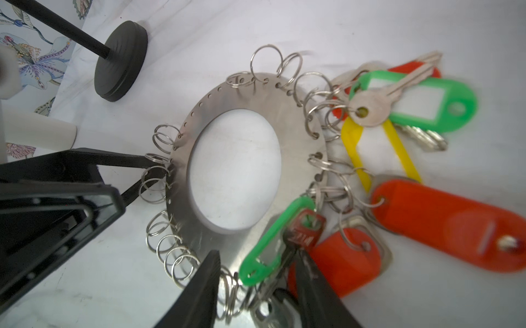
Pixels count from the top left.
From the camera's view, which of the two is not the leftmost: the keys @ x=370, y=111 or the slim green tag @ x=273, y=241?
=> the keys
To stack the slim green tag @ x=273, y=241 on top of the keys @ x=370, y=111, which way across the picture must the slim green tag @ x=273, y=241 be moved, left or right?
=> right
